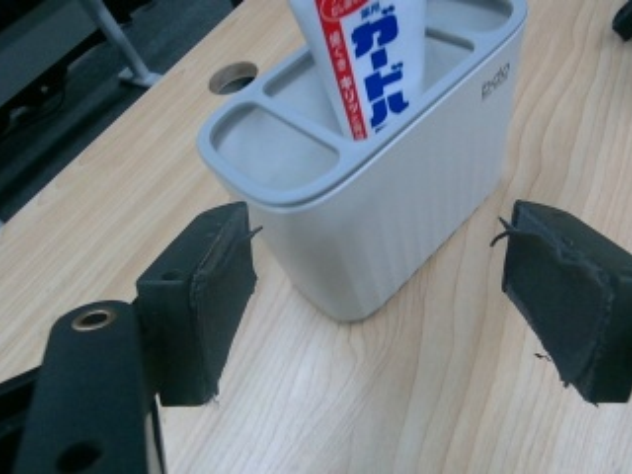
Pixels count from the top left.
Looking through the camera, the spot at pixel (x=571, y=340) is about 3.0 inches away.
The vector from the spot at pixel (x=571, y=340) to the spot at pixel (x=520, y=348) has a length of 5.7 inches.
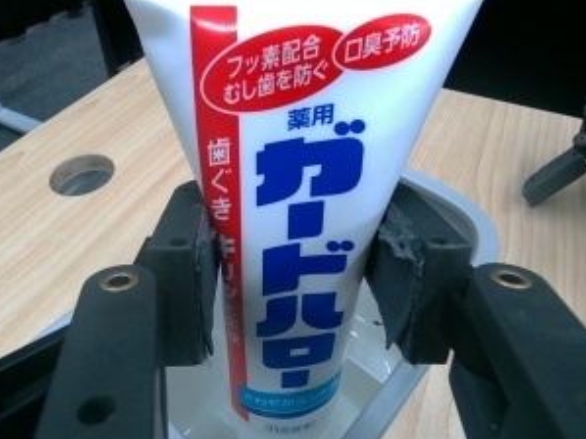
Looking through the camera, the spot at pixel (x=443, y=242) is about 3.2 inches away.
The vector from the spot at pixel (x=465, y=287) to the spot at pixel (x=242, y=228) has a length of 1.7 inches.
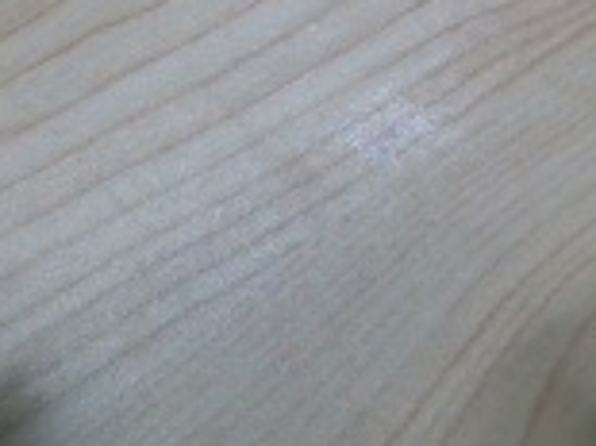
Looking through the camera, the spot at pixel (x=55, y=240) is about 4.4 inches away.
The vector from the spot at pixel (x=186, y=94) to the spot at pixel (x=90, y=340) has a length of 1.6 inches.
